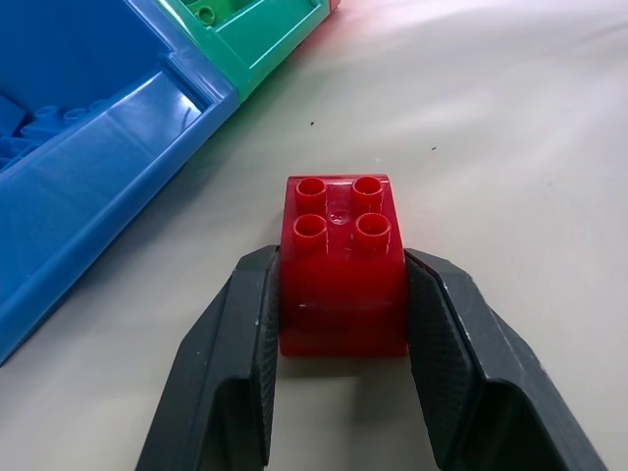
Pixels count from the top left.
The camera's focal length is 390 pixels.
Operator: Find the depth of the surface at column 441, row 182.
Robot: 14.0 cm.
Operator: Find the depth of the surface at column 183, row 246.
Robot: 13.1 cm.
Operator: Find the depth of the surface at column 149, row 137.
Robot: 12.0 cm.
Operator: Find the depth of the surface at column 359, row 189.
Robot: 11.1 cm.
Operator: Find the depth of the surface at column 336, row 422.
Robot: 8.6 cm.
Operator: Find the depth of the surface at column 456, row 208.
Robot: 12.6 cm.
